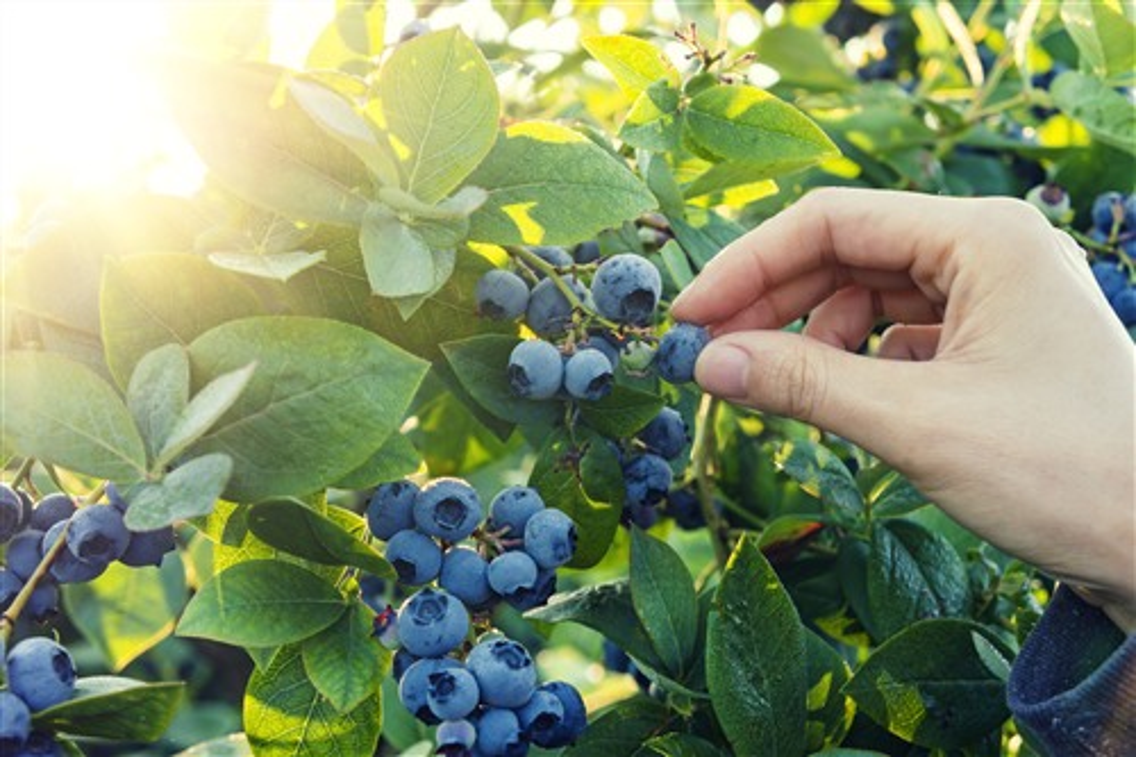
Is it the blueberry at (628, 289) or the green leaf at (303, 401) that's farther from the camera?
That's the blueberry.
Could you check which is nearer to the camera, point (319, 5) or the ripe blue blueberry at (432, 624)?
The ripe blue blueberry at (432, 624) is closer.
Point (423, 194) — depth?
I'd estimate 45.5cm.
Estimate how far from the lens point (185, 223) is.
Roughly 45.9cm.
What is the direct line distance between the blueberry at (628, 289) and the ripe blue blueberry at (432, 624)?
Estimated: 9.4cm.
What depth does the camera see point (226, 587) at?
43.7cm from the camera.
How far would I have to move to get from point (226, 587) to the green leaf at (303, 401) in a straight line?
4.6cm
